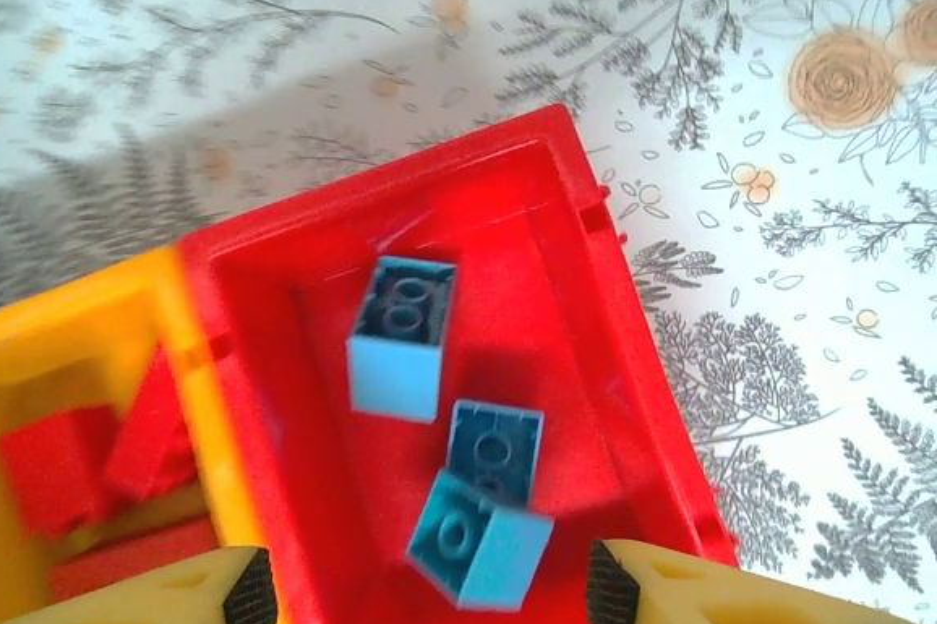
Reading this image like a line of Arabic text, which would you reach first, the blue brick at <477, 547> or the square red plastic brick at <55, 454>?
the blue brick
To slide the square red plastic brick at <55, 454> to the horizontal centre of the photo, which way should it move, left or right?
right
